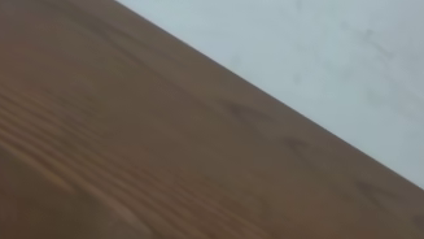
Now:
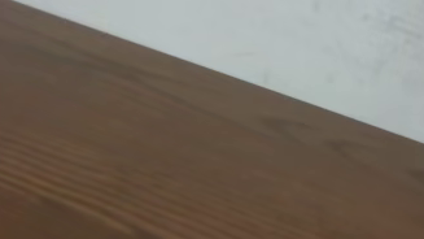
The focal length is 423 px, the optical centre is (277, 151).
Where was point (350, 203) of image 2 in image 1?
[296, 202]
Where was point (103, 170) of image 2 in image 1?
[51, 119]
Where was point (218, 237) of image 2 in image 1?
[161, 211]
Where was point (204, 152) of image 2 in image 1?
[160, 123]
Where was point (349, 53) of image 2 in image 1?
[322, 57]
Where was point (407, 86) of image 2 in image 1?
[370, 101]
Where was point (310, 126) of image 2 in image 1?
[270, 119]
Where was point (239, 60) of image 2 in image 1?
[212, 38]
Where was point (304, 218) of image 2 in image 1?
[249, 208]
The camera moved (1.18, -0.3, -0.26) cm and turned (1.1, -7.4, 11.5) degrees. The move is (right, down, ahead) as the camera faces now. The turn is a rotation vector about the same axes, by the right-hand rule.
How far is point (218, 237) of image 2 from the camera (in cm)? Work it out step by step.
Same point in image 1: (161, 211)
Lens distortion: small
Without the rotation = (161, 211) rotated by (-1.1, 7.4, -11.5) degrees = (232, 234)
Shift in x = 232 − 218 = 14 px
Pixels from centre = 232 − 277 = -45 px
Depth = (focal length × move right − pixels from centre × move ahead) ÷ shift = (423 × 1.18 − (-45) × (-0.26)) ÷ 14 = (499.14 − 11.7) ÷ 14 = 487.44 ÷ 14 = 34.8 cm
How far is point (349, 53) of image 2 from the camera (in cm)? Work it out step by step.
Same point in image 1: (322, 57)
Lens distortion: small
Without the rotation = (322, 57) rotated by (-1.1, 7.4, -11.5) degrees = (358, 51)
Shift in x = 358 − 349 = 9 px, too small to triangulate
Depth ≈ 59.0 cm
